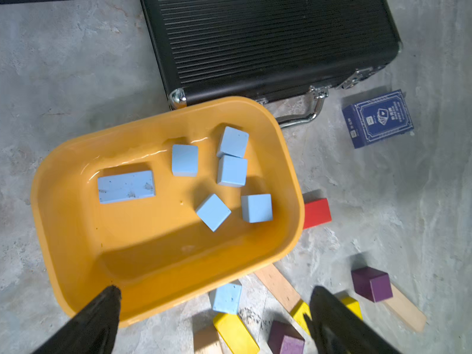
Measured in real life, the longer item of the yellow tray near 142,245 and the blue block near 130,186 is the yellow tray.
To place the blue block near 130,186 at the light blue cube near 256,204, the robot would have to move it horizontally to the right in the image.
The yellow tray near 142,245 is the target; the vertical direction the blue block near 130,186 needs to travel in the image is down.
Horizontal move in the image needed to bring the yellow tray near 142,245 to the light blue cube near 256,204: right.
